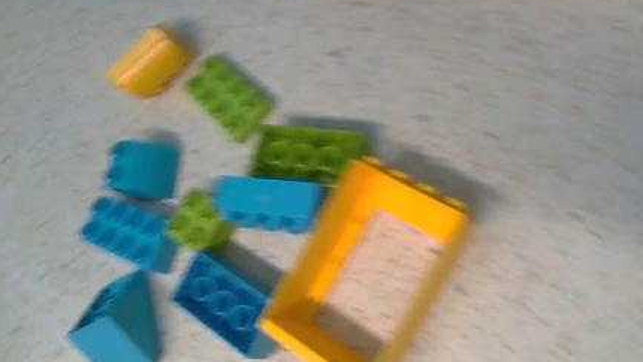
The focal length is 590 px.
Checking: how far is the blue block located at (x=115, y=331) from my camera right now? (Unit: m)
0.323 meters from the camera.
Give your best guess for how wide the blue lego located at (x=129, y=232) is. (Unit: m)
That'd be about 0.030 meters.
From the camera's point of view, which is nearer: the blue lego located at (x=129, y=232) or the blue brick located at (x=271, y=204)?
The blue brick, by the look of it.
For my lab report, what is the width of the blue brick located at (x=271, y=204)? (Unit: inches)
Something like 1.0 inches.
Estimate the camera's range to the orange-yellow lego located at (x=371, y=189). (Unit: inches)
I'd say 12.0 inches.
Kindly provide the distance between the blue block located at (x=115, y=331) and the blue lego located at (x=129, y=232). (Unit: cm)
roughly 6.2 centimeters
